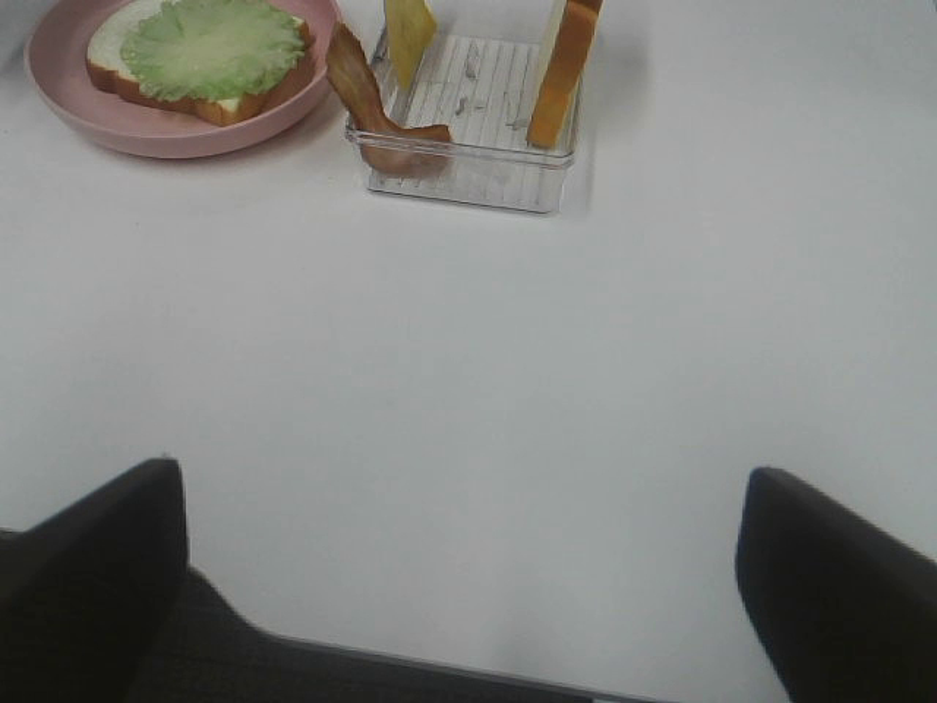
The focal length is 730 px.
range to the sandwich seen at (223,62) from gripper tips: 0.438 m
